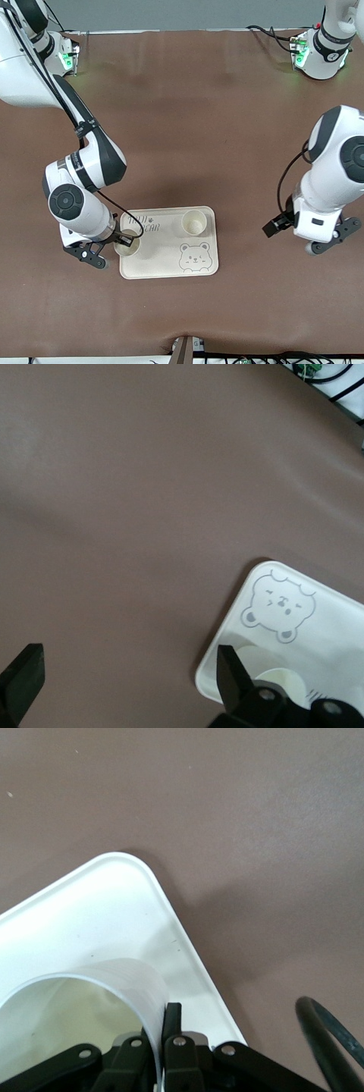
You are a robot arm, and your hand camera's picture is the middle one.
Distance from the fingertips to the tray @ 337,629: 405 mm.
